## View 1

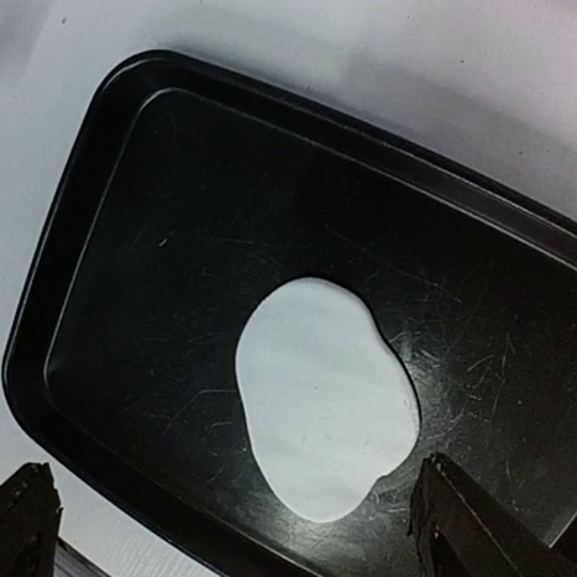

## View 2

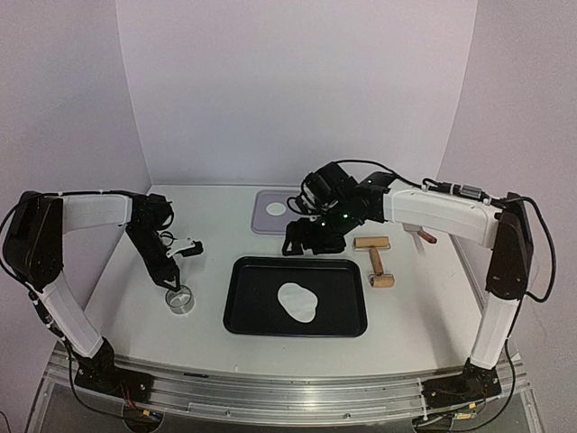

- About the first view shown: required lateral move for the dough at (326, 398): Right
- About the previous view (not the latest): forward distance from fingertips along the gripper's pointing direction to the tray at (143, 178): 20 centimetres
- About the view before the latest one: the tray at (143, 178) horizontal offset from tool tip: Left: 5 centimetres
